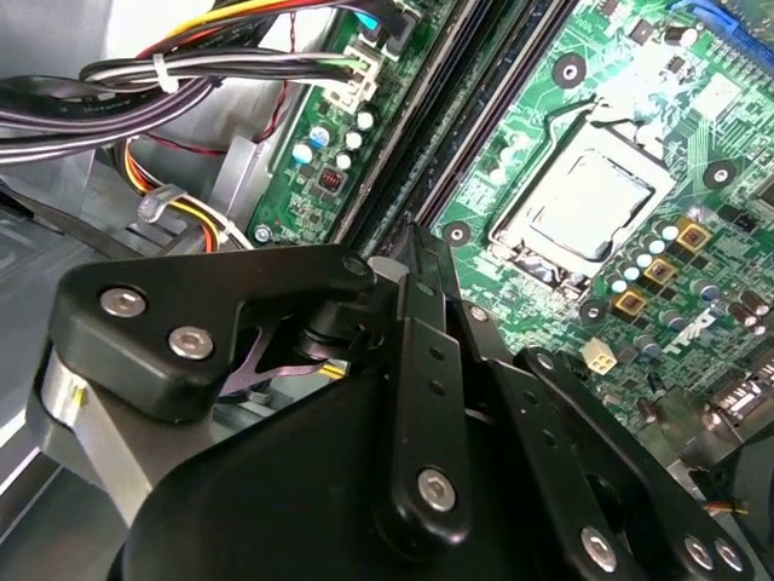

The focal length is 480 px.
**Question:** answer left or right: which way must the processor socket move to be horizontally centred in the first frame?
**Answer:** left

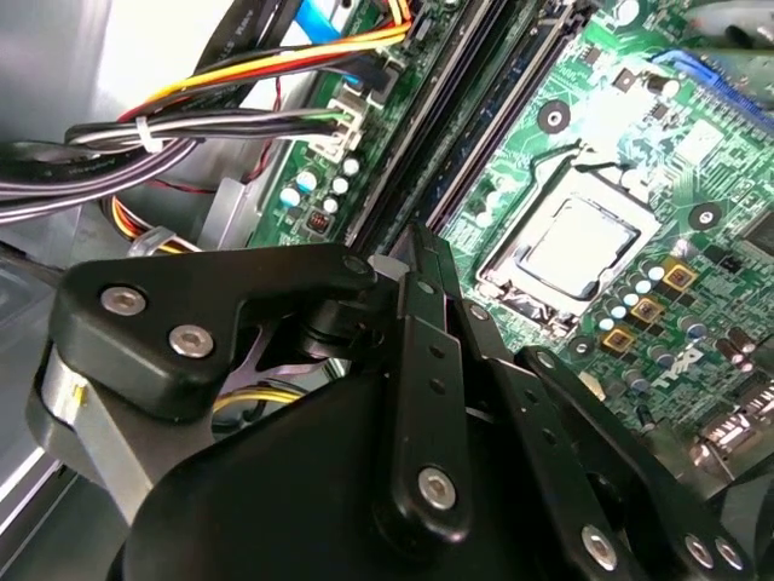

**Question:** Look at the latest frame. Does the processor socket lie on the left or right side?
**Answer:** right

